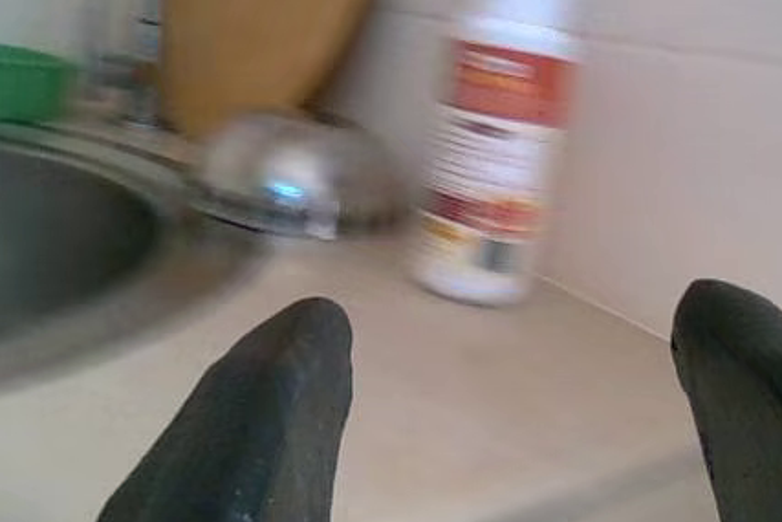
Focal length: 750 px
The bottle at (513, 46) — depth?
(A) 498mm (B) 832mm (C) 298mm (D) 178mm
C

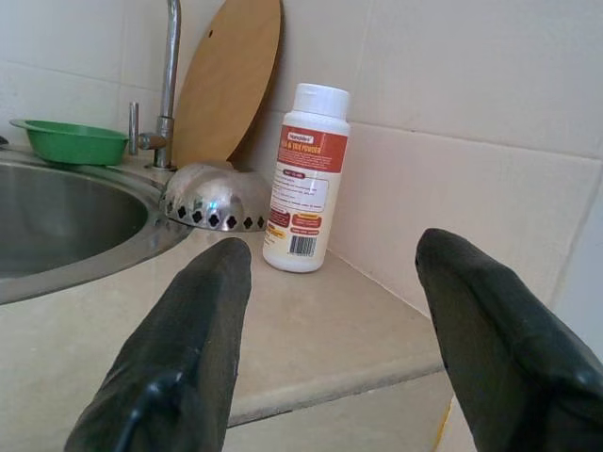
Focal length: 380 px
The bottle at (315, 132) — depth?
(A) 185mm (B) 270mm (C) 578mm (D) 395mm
B

